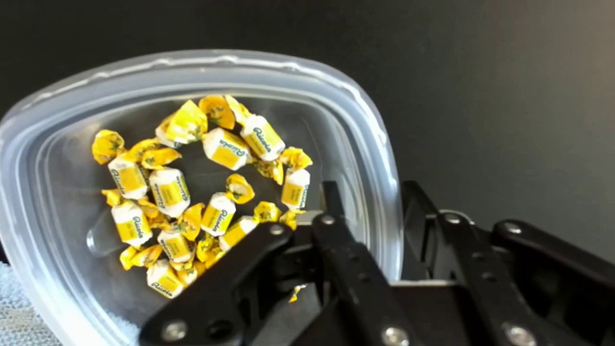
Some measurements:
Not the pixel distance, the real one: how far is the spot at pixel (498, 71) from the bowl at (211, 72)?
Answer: 14.4 centimetres
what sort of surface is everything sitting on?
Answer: It's a plain, dark surface, with a bit of light-coloured fabric at the lower left.
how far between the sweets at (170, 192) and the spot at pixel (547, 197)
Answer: 21.9 centimetres
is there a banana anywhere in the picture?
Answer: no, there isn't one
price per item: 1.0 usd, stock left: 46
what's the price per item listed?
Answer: 1.0 usd
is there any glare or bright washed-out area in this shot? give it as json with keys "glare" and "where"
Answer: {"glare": true, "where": "lower left rim of the container"}
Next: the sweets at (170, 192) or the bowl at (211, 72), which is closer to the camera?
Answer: the bowl
